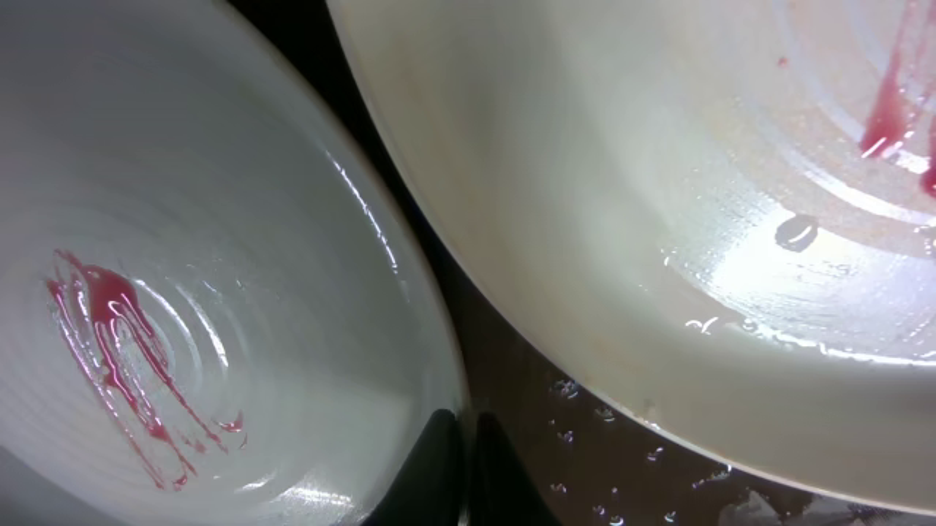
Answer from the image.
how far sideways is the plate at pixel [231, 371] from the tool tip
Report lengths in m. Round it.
0.06 m to the left
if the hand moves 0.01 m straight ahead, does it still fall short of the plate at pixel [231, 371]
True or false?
true
